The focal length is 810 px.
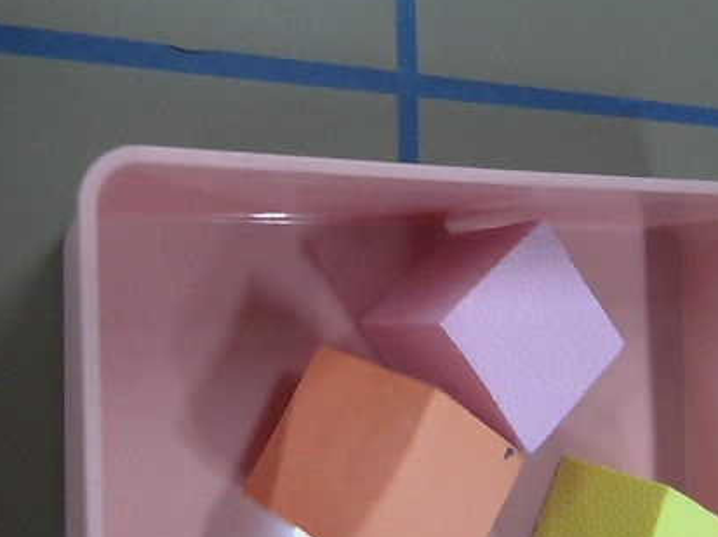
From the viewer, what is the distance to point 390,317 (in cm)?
31.4

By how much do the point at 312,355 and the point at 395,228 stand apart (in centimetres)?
6.5

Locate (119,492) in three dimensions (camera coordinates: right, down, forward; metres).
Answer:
(-0.087, 0.081, 0.291)

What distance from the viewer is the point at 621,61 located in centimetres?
40.7

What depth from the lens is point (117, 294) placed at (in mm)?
290

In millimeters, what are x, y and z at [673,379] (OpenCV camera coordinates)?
(160, 56, 419)

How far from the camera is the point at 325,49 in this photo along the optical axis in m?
0.333

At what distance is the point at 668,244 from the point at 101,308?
28.3 cm

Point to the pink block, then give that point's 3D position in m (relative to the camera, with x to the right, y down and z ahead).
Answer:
(506, 327), at (0.052, 0.021, 0.286)

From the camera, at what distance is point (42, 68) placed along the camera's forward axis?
0.282m

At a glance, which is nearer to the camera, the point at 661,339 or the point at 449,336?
the point at 449,336

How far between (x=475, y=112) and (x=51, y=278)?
198mm

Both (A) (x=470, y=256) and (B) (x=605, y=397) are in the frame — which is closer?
(A) (x=470, y=256)

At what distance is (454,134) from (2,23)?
19.0 cm

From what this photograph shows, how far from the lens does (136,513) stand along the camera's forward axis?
11.59 inches

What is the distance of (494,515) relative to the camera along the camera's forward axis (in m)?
0.284

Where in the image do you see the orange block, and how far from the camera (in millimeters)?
(385, 483), 269 millimeters

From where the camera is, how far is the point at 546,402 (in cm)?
29.1

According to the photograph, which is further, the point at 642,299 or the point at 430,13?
the point at 642,299
